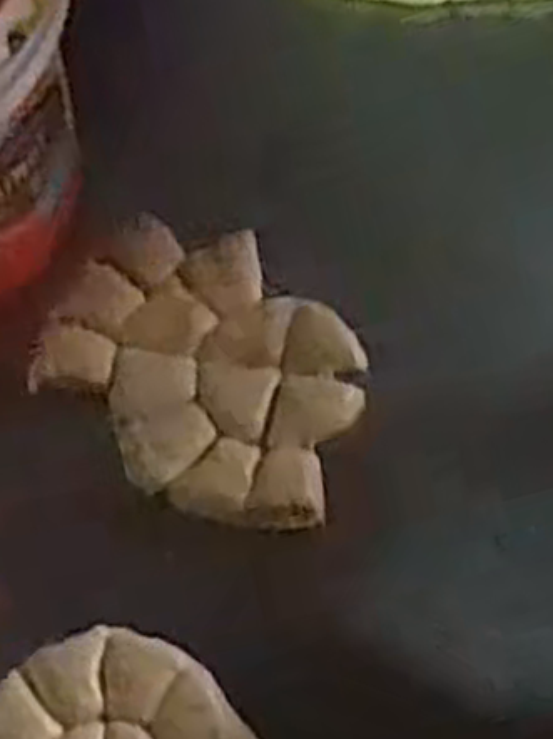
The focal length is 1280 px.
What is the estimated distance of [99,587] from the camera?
73.2 cm

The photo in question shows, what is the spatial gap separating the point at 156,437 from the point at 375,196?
0.760 ft

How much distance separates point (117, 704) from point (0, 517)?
0.602 ft

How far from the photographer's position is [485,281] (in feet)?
2.552

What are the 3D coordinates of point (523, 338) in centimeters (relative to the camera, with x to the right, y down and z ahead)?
(14.9, -1.8, 77.0)

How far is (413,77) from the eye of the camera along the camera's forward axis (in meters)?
0.786

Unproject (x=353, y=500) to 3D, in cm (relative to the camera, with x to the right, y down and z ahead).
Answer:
(4.6, 7.8, 76.1)

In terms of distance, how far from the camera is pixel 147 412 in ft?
2.148

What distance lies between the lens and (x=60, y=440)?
0.735 metres

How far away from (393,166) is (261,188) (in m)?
0.081

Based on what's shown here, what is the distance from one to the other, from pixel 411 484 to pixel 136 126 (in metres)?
0.272

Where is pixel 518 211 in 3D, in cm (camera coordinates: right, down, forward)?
(14.5, -9.4, 77.3)

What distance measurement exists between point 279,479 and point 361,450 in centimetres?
15.5

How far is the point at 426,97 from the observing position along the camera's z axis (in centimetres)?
78.5

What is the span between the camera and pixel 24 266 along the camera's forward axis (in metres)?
0.681

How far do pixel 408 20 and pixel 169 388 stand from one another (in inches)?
11.19

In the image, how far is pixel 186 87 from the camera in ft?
2.642

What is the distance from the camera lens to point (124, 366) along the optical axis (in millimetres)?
667
